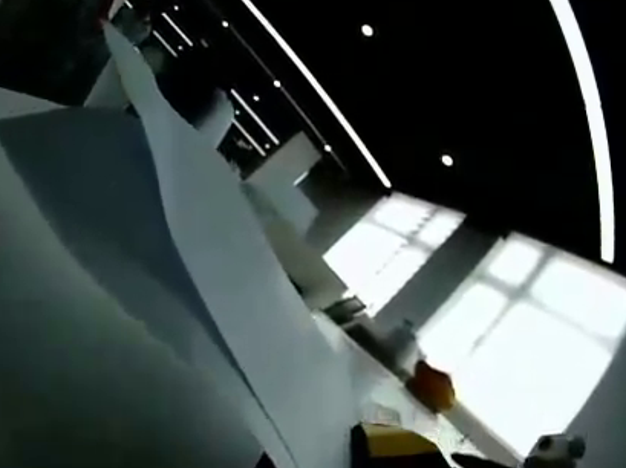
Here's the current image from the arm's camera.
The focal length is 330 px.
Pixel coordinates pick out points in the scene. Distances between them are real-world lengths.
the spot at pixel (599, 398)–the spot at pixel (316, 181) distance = 613 centimetres
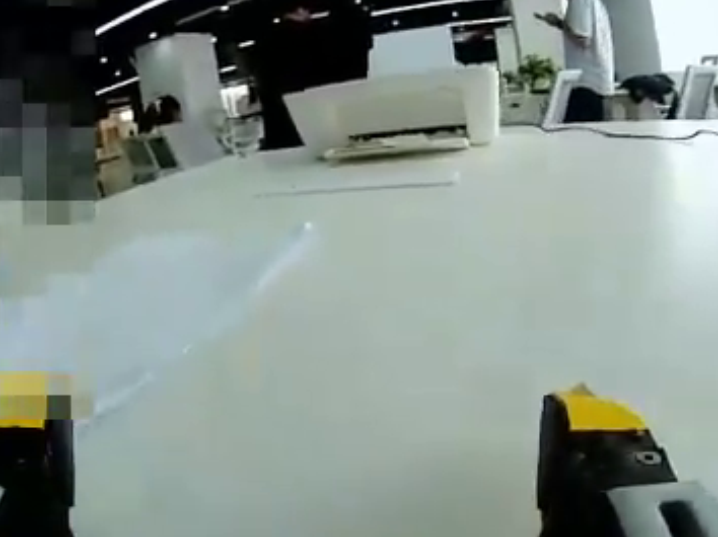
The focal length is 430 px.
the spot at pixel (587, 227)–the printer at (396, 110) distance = 57 centimetres
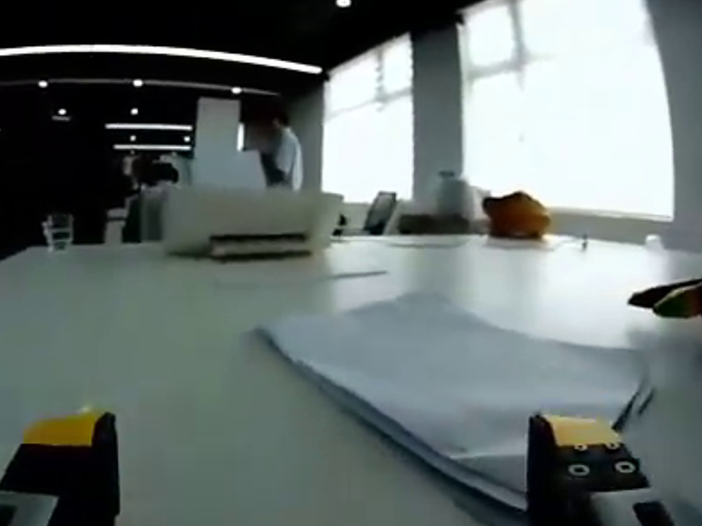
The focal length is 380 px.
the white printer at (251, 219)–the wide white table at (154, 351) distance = 60 centimetres
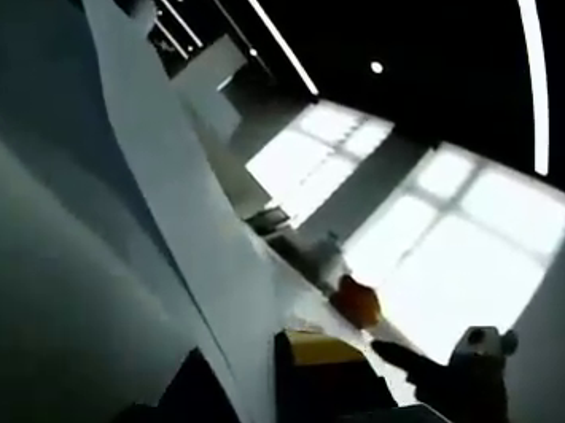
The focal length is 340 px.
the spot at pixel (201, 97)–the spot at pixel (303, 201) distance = 279 centimetres
